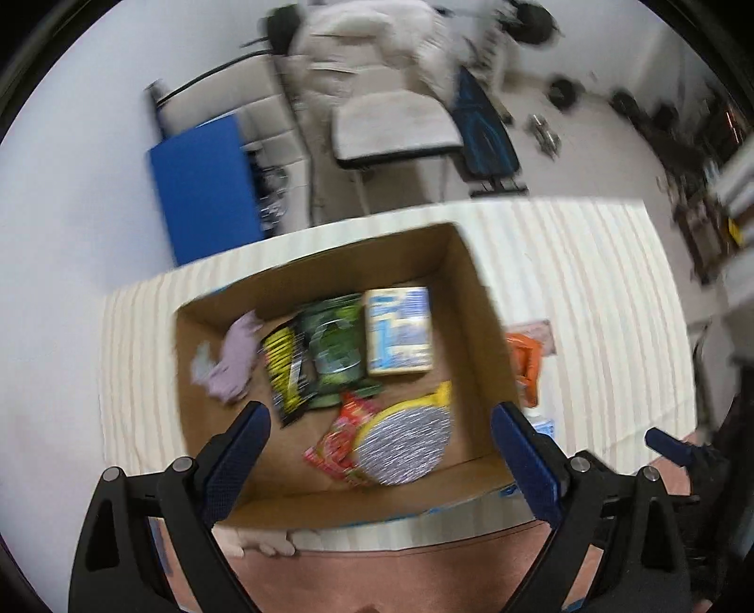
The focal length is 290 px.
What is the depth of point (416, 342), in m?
0.311
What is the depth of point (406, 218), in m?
0.410
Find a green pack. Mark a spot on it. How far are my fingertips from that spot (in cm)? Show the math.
Where the fingertips would meet: at (378, 393), depth ≈ 13.1 cm
Green pack: at (337, 347), depth ≈ 32.7 cm
Ahead = object depth − fingertip depth = 32.7 − 13.1 = 19.6 cm
Right of the fingertips ≈ -4.7 cm
Down from the fingertips ≈ -0.1 cm
Distance = √(ahead² + right² + down²) = √(19.6² + (-4.7)² + (-0.1)²) = 20.2 cm
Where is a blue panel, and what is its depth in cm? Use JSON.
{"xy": [203, 189], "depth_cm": 65.7}
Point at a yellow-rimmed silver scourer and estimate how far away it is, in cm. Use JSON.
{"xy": [403, 451], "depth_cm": 27.1}
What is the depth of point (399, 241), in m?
0.302
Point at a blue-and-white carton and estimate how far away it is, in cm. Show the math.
Pixel: (399, 330)
Edges: (396, 287), (400, 373)
Apparent span = √((400 − 396)² + (373 − 287)²) = 86 px
Physical span ≈ 9.7 cm
Distance from the camera = focal length × physical span ÷ apparent span = 290 × 9.7 ÷ 86 = 32.7 cm
